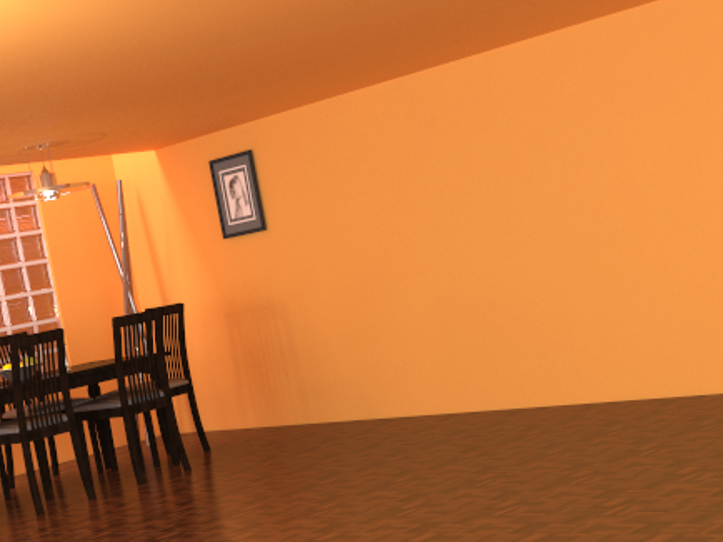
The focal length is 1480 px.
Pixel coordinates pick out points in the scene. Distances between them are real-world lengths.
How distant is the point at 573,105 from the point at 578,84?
4.0 inches

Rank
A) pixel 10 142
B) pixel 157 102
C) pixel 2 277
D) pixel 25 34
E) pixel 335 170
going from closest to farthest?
1. pixel 25 34
2. pixel 157 102
3. pixel 10 142
4. pixel 335 170
5. pixel 2 277

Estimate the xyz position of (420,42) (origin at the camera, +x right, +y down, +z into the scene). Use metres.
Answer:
(0.25, -0.97, 6.28)

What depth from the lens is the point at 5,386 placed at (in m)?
6.92

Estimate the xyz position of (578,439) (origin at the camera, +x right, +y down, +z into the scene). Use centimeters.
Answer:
(86, 67, 589)

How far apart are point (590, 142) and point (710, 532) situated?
3.10 metres

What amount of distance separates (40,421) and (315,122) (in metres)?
2.27

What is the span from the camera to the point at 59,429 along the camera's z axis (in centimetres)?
669

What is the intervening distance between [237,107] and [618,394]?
2.35m

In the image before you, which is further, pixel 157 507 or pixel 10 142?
pixel 10 142

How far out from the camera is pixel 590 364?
6889 mm

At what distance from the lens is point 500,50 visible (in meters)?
7.00

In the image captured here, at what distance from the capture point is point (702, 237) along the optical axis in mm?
6408

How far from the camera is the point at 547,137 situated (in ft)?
22.6

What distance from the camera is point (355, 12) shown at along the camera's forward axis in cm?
518

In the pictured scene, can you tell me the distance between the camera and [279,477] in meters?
6.34

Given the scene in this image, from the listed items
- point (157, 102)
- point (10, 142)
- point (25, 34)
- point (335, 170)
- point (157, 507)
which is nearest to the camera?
point (25, 34)

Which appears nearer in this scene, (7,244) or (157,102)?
(157,102)

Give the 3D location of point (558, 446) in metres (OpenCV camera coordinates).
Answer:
(0.77, 0.69, 5.81)

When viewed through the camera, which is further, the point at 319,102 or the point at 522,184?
the point at 319,102

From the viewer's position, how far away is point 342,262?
311 inches

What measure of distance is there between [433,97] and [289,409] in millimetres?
2078

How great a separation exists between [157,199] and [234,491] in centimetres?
309
